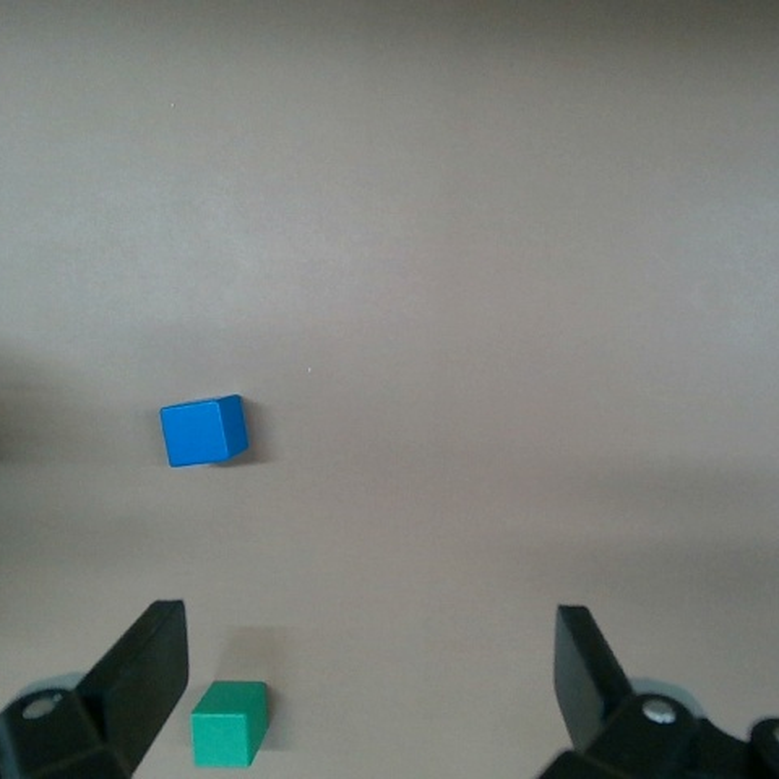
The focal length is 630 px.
Prompt: I'm wondering whether the blue block at <205, 430> is less wide than 12cm. Yes or no?
Response: Yes.

Prompt: What is the direct line distance between the blue block at <205, 430> and the green block at <229, 718> (cm)? Digits only.
Response: 24.5

Prompt: what depth is the green block at <229, 718> at
(Unit: cm) Digits only.
Response: 52.3

Prompt: What's the range from the camera to the blue block at <205, 430> (cm)? Digits only.
Response: 49.5

